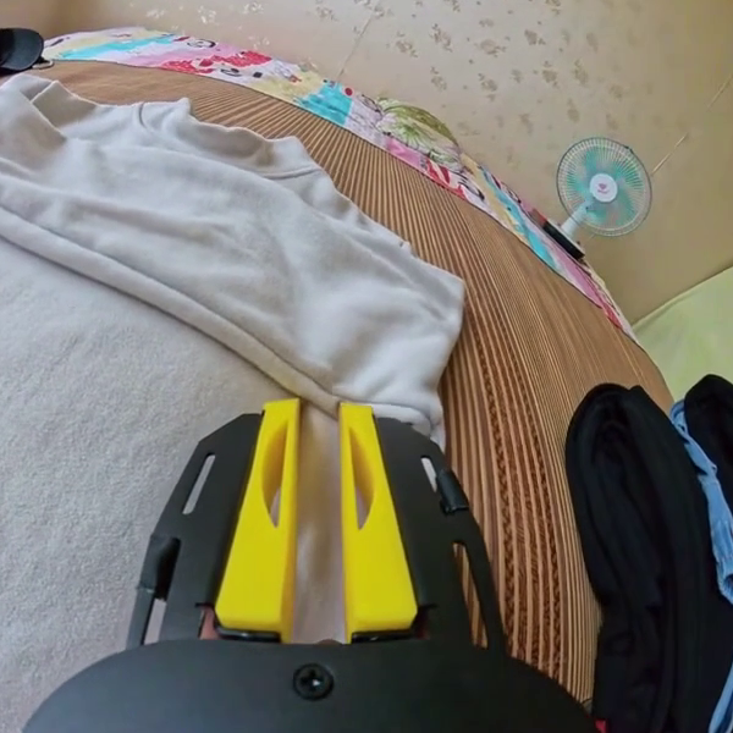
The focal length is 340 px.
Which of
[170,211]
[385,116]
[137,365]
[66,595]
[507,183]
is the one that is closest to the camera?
[66,595]

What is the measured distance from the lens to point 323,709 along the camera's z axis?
3.3 cm

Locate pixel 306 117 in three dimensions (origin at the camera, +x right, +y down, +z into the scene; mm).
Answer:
(-113, -559, 659)

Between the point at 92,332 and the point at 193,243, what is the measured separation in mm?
90

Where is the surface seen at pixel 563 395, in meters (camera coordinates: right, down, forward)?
(0.282, 0.032, 0.450)

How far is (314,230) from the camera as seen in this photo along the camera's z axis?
0.260 meters

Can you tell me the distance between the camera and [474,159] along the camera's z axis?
5.144 ft

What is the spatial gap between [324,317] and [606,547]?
332 mm

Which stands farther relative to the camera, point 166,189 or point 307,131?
point 307,131

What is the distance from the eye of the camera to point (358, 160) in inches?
23.60

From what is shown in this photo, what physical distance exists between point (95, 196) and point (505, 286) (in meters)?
0.569

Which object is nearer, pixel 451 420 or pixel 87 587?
pixel 87 587

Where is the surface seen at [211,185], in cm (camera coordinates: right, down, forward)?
(-12.0, -15.3, 24.5)

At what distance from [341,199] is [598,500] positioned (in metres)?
0.402

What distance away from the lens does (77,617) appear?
7.0cm

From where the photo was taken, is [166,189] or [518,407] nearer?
[166,189]

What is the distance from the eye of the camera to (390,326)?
9.89 inches

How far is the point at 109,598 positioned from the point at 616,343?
3.962 feet

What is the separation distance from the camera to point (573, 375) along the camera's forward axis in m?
0.520

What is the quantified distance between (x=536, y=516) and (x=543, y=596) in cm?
6.9

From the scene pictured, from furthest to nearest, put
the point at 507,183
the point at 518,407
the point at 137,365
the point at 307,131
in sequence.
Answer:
the point at 507,183 → the point at 307,131 → the point at 518,407 → the point at 137,365

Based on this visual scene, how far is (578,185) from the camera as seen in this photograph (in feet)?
4.399

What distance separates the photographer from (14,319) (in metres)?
0.114
